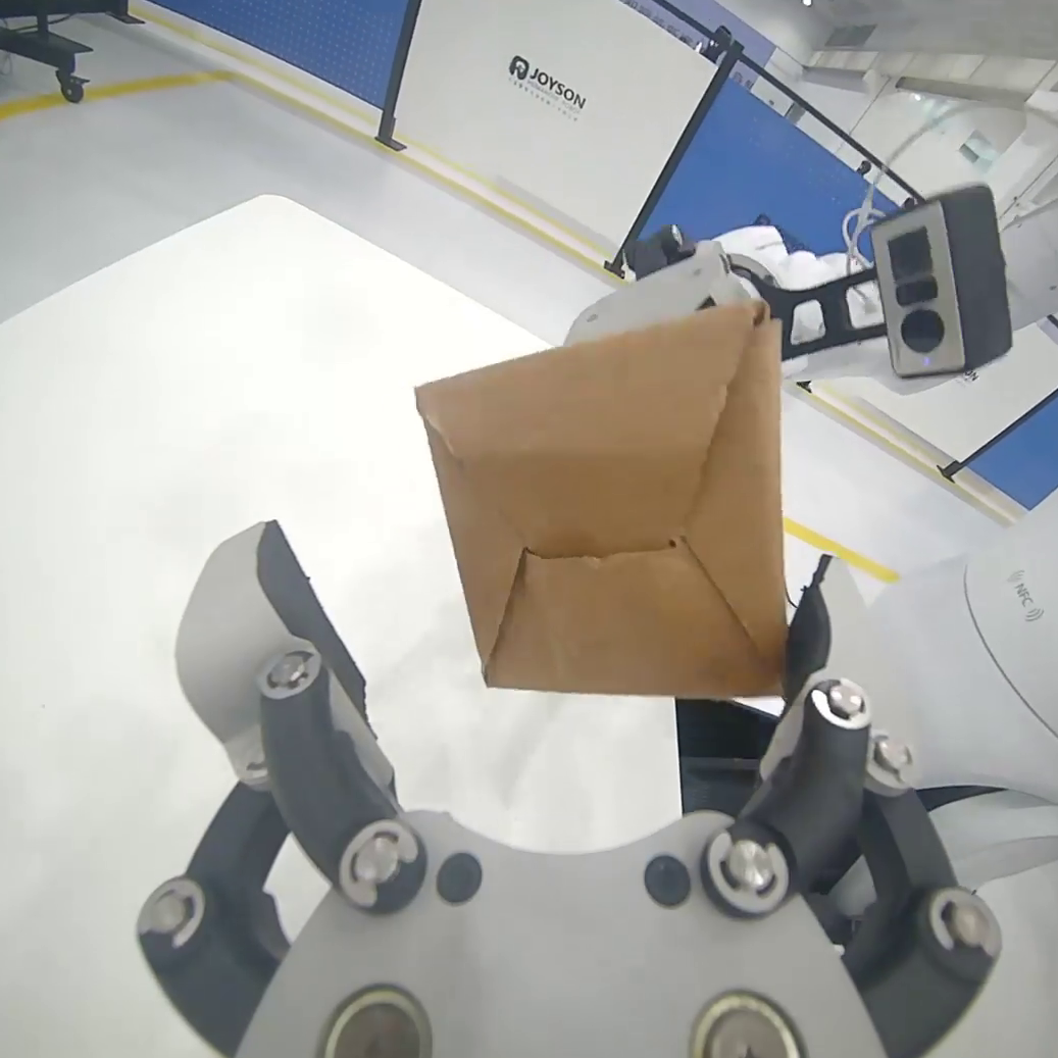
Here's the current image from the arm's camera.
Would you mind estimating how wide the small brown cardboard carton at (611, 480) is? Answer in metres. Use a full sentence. Width-wise, the small brown cardboard carton at (611, 480) comes in at 0.080 metres.
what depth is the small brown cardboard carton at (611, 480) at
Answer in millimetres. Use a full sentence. The camera sees the small brown cardboard carton at (611, 480) at a depth of 110 millimetres.
